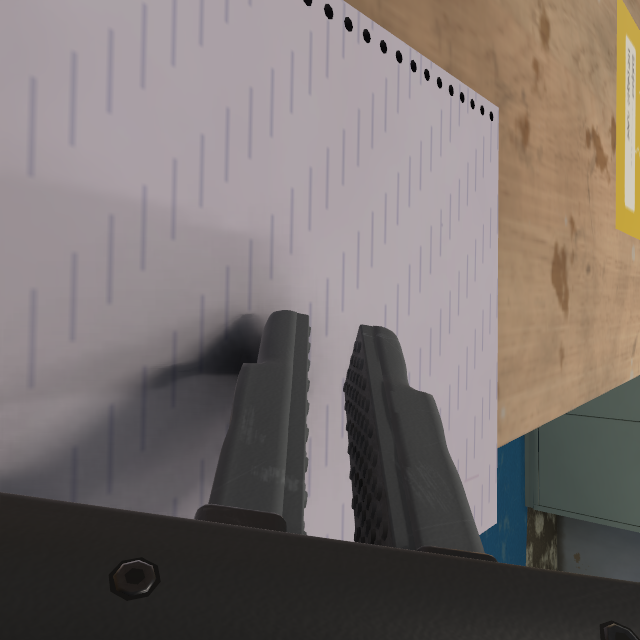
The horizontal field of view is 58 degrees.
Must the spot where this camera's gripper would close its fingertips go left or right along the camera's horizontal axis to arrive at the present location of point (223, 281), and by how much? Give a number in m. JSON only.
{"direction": "left", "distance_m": 0.026}

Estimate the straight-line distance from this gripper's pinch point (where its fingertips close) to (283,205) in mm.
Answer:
43

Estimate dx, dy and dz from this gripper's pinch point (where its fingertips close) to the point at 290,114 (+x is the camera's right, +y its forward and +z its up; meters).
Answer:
(-0.010, 0.010, 0.067)

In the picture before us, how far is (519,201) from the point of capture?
1.057 ft

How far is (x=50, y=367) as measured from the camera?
11.1 cm

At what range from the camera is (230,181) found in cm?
14.6

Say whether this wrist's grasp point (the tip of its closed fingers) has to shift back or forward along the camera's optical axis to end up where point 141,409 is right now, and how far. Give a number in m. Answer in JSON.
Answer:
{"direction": "back", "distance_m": 0.026}

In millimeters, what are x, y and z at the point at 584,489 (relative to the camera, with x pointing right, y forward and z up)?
(1124, 2439, -720)

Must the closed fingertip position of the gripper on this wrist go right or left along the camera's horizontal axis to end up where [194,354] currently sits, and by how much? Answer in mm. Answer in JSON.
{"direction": "left", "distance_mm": 32}

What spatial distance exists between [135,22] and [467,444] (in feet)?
0.664

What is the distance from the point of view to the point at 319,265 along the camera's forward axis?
0.568 ft

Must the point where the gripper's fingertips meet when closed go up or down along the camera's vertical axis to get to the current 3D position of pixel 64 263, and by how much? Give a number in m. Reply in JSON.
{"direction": "up", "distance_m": 0.019}

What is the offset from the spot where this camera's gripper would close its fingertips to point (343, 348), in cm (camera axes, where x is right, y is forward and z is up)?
(0.6, 3.0, -0.1)

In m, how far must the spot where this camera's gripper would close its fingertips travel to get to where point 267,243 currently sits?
0.034

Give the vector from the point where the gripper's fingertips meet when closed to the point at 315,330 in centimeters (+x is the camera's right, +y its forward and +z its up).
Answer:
(-0.3, 1.9, 0.5)

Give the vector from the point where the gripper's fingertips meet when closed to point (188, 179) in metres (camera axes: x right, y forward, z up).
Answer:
(-0.033, -0.017, 0.042)

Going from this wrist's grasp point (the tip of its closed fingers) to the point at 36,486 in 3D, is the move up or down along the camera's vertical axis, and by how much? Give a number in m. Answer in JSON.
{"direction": "down", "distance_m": 0.023}

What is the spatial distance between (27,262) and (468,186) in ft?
0.628

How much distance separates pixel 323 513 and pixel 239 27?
0.139 m

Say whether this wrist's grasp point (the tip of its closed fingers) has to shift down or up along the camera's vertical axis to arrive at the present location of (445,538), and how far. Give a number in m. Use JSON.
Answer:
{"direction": "down", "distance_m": 0.024}
